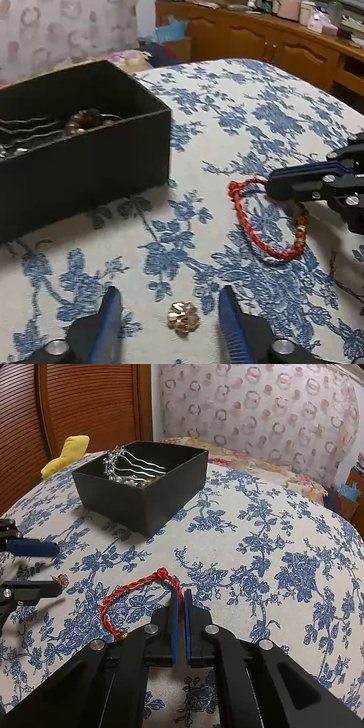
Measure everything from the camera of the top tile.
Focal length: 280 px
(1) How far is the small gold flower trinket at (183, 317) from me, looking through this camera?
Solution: 122 mm
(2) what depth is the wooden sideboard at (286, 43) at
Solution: 1268 mm
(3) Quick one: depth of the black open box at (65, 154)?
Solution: 141 mm
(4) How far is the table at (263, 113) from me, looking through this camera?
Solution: 294 mm
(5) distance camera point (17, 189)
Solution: 135 mm
